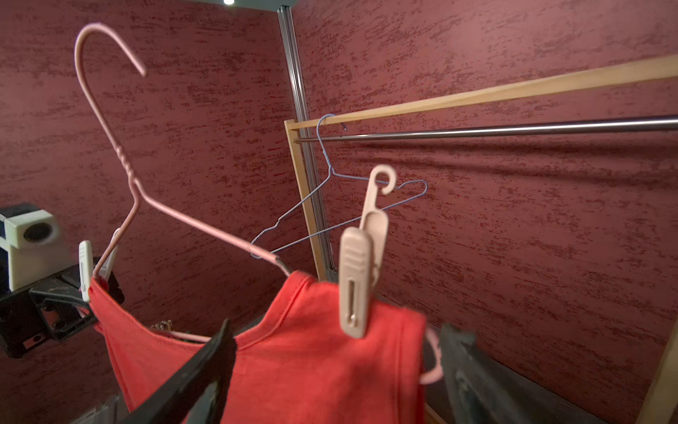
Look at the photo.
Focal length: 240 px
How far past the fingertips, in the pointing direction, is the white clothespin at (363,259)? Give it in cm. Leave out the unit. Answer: 1.5
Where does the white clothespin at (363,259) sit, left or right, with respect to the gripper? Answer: right
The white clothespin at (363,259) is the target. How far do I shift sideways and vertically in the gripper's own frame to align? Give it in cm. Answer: 1.1 to the right / 2.7 up
